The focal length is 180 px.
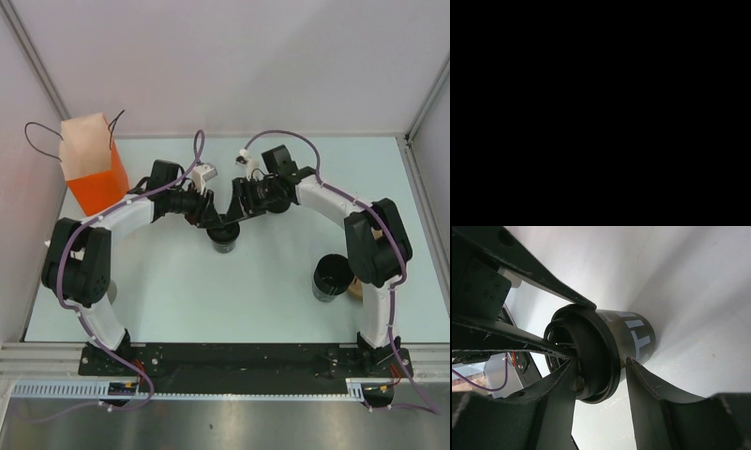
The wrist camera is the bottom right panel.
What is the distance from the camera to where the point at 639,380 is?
3.65 inches

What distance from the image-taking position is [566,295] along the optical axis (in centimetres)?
14.5

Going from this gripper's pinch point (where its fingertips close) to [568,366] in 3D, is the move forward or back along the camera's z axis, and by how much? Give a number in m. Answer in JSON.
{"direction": "back", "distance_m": 0.034}

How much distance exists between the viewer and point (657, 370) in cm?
22.6

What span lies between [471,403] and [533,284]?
12.7cm

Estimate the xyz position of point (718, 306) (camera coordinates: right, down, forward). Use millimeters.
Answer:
(108, -31, 171)

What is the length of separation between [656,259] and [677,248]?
2.5 centimetres

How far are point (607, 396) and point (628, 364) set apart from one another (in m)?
0.05

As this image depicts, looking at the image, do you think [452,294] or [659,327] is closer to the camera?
[452,294]

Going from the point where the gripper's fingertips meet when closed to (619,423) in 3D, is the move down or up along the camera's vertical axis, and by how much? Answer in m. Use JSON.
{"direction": "down", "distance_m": 0.115}

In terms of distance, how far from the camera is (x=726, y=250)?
0.16m

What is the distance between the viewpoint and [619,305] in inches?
9.97

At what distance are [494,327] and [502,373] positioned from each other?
605mm

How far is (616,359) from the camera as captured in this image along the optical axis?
149 mm

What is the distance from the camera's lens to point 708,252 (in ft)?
0.56

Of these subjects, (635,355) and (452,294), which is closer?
(452,294)

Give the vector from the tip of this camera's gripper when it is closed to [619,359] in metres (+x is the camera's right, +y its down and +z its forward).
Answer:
(0.014, 0.000, 0.003)

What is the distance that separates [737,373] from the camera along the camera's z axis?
16.8 cm

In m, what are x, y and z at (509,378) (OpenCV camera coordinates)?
(-0.318, 0.134, 0.611)

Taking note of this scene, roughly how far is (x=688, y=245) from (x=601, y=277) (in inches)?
4.83

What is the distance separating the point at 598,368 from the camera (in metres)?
0.15

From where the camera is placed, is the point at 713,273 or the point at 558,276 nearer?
the point at 713,273

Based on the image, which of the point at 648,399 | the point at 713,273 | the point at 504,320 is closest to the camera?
the point at 648,399

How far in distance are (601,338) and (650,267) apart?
11.9 centimetres

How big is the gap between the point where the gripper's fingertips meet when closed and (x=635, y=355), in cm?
4.7

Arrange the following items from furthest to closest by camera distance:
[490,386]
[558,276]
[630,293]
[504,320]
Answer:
1. [490,386]
2. [504,320]
3. [558,276]
4. [630,293]

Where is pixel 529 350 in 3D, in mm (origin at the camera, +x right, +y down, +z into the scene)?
(-59, 9, 144)
